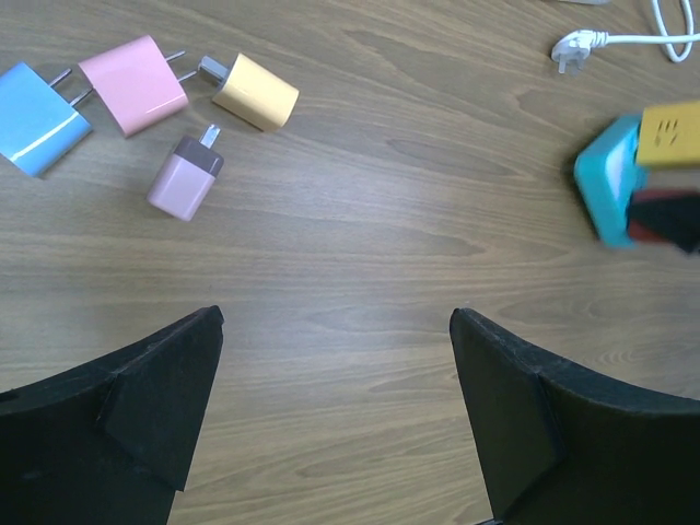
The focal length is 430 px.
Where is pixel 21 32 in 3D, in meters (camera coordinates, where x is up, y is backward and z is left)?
(0.129, -0.232, 0.181)

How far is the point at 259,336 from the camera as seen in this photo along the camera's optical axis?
32.6 cm

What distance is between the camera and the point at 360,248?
0.356m

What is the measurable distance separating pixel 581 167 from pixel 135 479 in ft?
1.545

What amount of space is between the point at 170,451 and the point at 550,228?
45.5 centimetres

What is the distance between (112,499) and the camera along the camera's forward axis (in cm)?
8.3

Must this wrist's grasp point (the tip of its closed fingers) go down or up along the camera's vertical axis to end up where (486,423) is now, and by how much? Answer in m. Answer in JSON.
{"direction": "down", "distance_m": 0.026}

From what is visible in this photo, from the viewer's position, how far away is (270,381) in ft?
1.103

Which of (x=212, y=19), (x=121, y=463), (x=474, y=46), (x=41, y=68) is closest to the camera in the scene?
(x=121, y=463)

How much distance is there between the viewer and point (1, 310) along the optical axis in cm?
24.7

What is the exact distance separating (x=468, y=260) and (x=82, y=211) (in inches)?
12.61

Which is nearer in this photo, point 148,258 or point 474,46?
point 148,258

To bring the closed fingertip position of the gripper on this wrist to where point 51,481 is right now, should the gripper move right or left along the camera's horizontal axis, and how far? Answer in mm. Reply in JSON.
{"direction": "left", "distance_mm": 41}

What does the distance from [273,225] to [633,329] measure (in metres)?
0.533

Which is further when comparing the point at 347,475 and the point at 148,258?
the point at 347,475

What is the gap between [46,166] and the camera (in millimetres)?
231

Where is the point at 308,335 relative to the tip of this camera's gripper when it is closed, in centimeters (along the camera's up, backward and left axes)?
(-3.8, -19.7, 3.0)

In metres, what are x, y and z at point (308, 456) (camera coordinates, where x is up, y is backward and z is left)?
(-0.161, -0.364, 0.038)

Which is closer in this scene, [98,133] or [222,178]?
[98,133]

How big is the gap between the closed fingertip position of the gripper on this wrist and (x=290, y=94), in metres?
0.173

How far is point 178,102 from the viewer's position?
0.822ft

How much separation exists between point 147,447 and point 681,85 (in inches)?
27.89

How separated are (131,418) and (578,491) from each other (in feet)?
0.284

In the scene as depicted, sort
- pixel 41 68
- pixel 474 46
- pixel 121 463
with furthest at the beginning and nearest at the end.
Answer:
1. pixel 474 46
2. pixel 41 68
3. pixel 121 463

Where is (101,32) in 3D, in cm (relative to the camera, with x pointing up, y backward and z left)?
(13.9, -24.8, 14.8)

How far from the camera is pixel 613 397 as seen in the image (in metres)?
0.069

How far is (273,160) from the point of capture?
31.0cm
